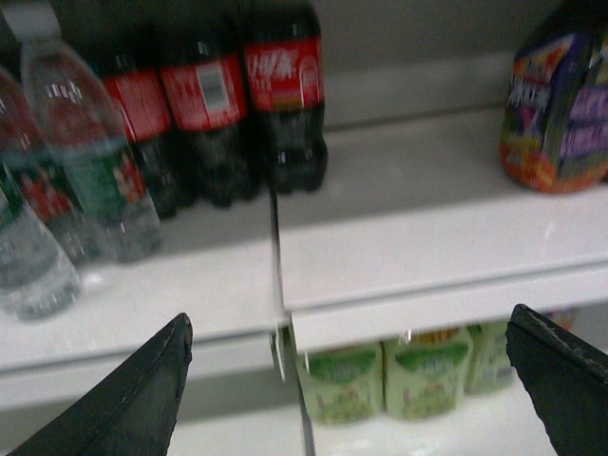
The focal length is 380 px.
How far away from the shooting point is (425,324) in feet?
1.02

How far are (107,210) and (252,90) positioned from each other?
0.18 m

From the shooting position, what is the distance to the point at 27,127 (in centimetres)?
31.1

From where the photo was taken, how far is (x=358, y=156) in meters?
0.50

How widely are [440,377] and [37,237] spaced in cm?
40.2

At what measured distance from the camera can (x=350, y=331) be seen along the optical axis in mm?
305

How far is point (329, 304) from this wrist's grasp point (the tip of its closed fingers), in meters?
0.20

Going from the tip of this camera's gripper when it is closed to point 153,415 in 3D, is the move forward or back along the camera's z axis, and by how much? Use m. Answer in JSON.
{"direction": "back", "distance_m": 0.022}

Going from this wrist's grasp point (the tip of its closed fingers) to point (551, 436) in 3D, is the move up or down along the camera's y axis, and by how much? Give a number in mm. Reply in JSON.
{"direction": "down", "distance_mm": 23}

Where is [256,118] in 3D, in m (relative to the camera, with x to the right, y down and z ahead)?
(-0.060, -0.128, 0.407)

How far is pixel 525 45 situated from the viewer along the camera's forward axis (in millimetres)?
358

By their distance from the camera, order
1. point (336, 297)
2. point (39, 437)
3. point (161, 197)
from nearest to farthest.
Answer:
point (39, 437)
point (336, 297)
point (161, 197)

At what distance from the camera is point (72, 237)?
1.209 ft

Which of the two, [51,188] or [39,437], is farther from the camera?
[51,188]

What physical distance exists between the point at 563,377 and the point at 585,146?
1.155ft

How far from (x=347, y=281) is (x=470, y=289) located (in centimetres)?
9.9

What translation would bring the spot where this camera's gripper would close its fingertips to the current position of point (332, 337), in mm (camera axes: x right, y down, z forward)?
(8, 58, 204)

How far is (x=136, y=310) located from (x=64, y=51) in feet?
0.70

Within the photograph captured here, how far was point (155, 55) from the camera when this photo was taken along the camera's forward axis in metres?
0.36

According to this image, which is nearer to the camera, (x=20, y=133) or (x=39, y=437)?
(x=39, y=437)

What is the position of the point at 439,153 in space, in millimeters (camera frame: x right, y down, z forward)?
(164, -107, 486)

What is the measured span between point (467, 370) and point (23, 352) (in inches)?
17.13

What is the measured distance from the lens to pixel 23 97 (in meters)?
0.30

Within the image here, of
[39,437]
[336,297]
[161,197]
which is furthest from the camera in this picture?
[161,197]

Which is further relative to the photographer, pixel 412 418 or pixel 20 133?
pixel 412 418

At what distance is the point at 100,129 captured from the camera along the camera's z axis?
31.3 cm

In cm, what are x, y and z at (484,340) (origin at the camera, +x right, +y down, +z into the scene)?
(20.4, 12.2, 44.4)
